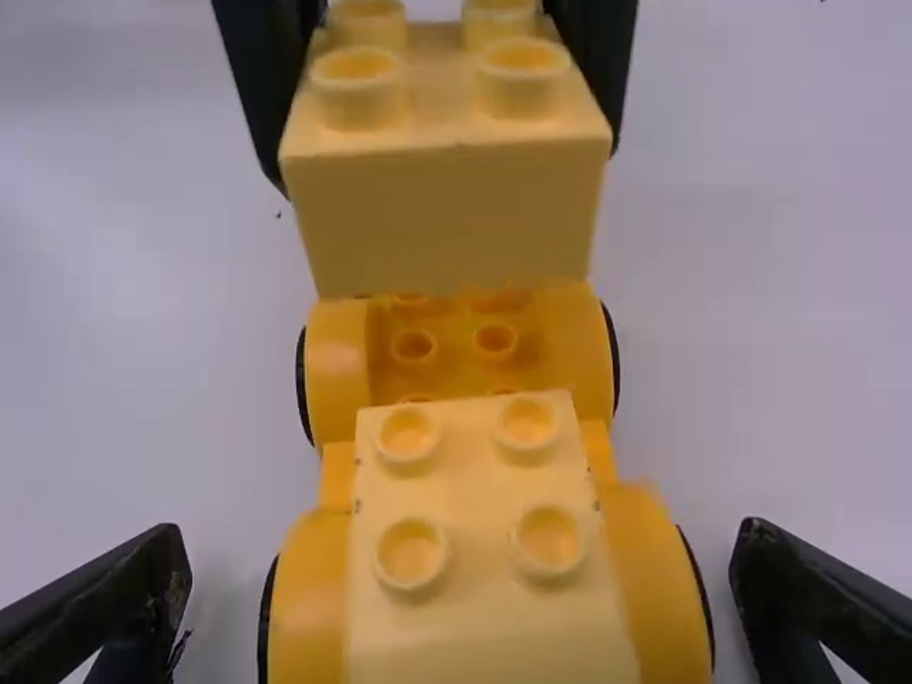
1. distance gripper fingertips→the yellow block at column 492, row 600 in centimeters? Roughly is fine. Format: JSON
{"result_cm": 3}
